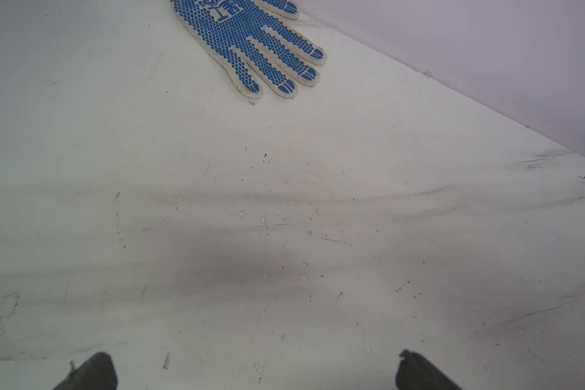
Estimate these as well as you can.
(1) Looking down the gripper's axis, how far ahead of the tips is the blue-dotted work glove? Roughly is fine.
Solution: 13 inches
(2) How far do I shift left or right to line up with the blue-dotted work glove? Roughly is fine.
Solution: left 2 inches
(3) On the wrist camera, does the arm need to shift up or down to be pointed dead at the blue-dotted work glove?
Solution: up
